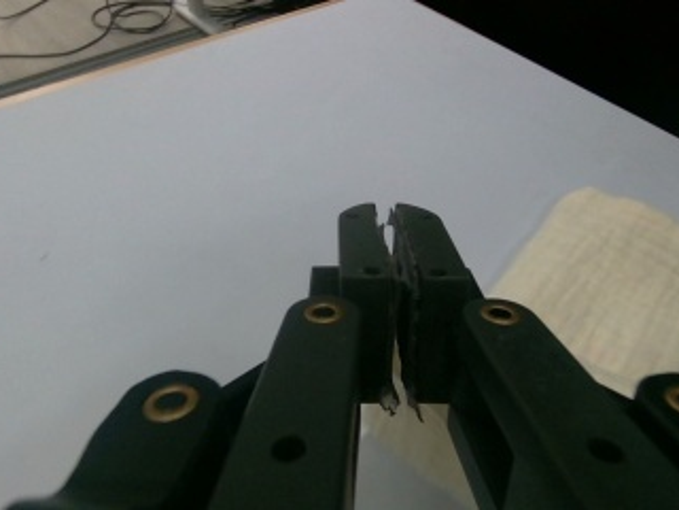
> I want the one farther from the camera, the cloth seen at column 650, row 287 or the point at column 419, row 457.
the cloth seen at column 650, row 287
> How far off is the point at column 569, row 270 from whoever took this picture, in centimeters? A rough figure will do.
23 cm
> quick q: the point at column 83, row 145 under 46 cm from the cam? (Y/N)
Y
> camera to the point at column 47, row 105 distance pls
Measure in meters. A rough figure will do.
0.28 m
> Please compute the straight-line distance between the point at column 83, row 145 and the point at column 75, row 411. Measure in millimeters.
158 mm
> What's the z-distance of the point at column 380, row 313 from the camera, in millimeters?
84 mm
